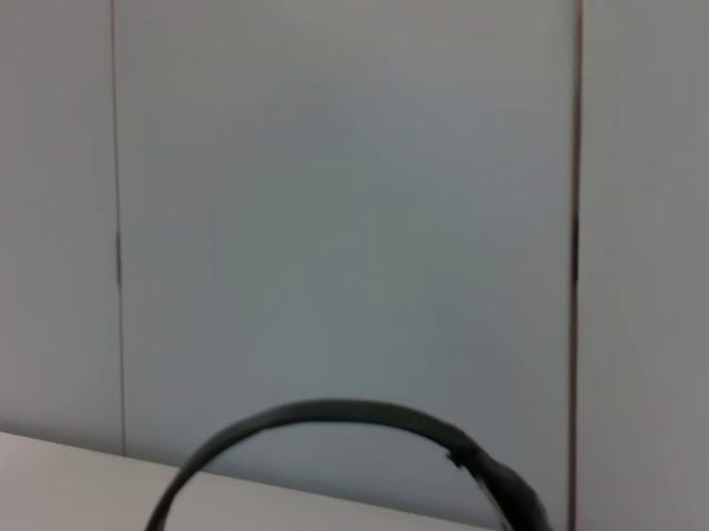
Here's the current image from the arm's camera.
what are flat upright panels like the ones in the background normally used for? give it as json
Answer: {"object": "flat panel", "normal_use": "covering or closing off a space, like a wall or cabinet front"}
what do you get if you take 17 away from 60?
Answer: 60 minus 17 is 43.
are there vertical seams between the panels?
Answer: yes, there are thin vertical seams between them.
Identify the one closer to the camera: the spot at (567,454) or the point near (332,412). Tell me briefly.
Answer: The closer one is the spot at (567,454).
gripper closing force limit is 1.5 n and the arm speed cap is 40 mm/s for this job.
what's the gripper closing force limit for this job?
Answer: the gripper closing force limit is 1.5 n.
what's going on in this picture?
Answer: a curved black cable-like thing arcs across the bottom of the view, in front of plain pale grey panels with thin vertical seams and a lighter surface at the lower left.
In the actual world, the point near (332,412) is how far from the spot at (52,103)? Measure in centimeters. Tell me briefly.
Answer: Somewhere around 38.6 centimetres.
